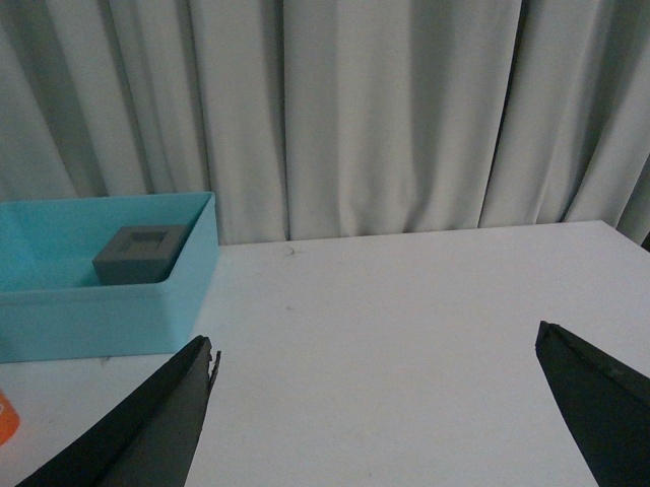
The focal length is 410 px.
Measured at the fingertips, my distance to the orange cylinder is 42.2 cm.
